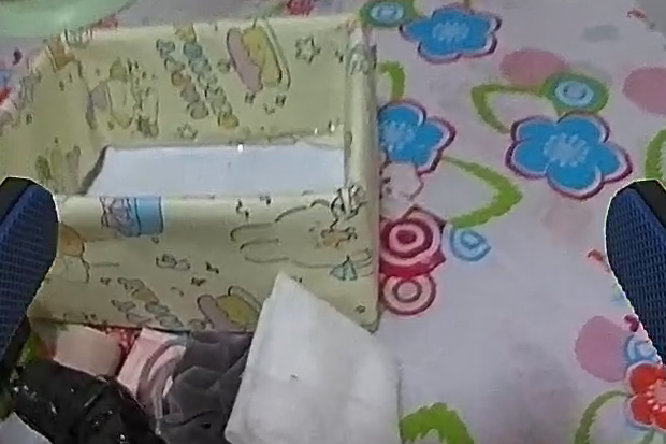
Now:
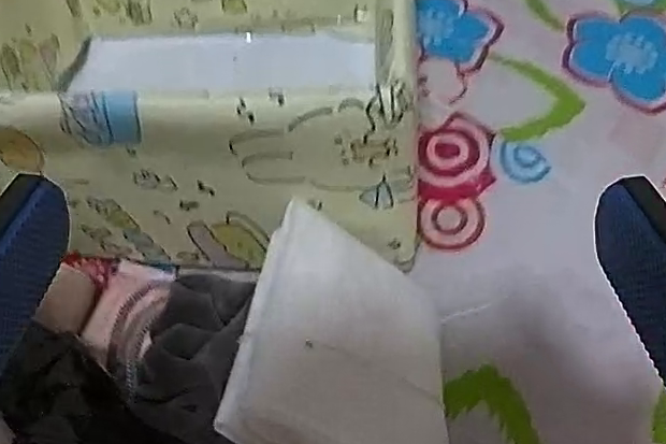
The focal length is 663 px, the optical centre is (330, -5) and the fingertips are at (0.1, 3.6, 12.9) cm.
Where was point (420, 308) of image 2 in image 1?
[381, 357]
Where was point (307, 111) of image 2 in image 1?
[288, 208]
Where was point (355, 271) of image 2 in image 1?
[328, 328]
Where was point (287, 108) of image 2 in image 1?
[273, 206]
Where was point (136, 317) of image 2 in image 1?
[158, 368]
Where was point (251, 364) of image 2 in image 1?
[251, 392]
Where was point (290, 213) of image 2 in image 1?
[277, 284]
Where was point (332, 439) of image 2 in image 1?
out of view
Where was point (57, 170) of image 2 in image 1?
[94, 255]
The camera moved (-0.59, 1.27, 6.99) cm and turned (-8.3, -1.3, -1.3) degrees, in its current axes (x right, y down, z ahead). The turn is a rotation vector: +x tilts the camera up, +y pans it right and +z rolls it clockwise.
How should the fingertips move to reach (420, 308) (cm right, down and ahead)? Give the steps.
Same point in image 1: (381, 357)
Lens distortion: too large to triangulate
Estimated depth ≈ 20.6 cm
Right of the camera ≈ 3.0 cm
Down from the camera ≈ 10.6 cm
From the fingertips = (right, down, depth) - fingertips = (3.0, 10.6, 20.6) - (0.1, 3.6, 12.9) = (2.9, 7.0, 7.7) cm
Between the fingers? no
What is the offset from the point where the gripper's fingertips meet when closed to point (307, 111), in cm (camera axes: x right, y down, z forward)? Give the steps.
Same point in image 1: (288, 208)
Lens distortion: small
Without the rotation = (288, 208) rotated by (8.3, 1.3, 1.3) degrees = (301, 105)
Disparity in x = 301 - 307 = -6 px, too small to triangulate
Estimated depth ≈ 18.8 cm
Right of the camera = (x - centre x) * depth / focal length = (307 - 330) * 18.8 / 663 = -0.7 cm
Down from the camera = (y - centre y) * depth / focal length = (111 - (-5)) * 18.8 / 663 = 3.3 cm
From the fingertips = (right, down, depth) - fingertips = (-0.7, 3.3, 18.8) - (0.1, 3.6, 12.9) = (-0.8, -0.3, 5.9) cm
Between the fingers? no
